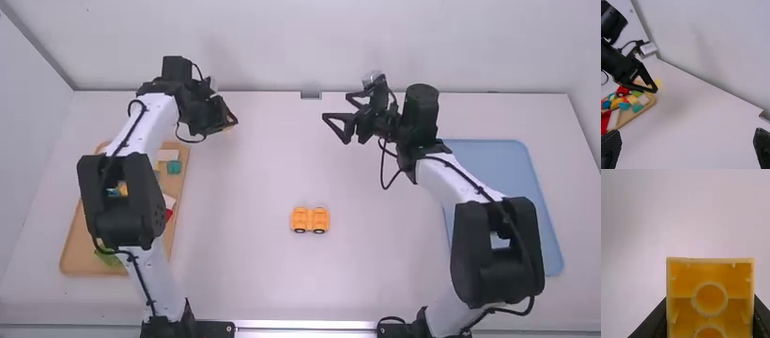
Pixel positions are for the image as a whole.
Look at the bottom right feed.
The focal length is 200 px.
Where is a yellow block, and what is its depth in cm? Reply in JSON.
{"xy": [710, 311], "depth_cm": 6.6}
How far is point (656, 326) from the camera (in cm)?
6.4
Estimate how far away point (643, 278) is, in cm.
21.5
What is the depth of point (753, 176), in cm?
27.1
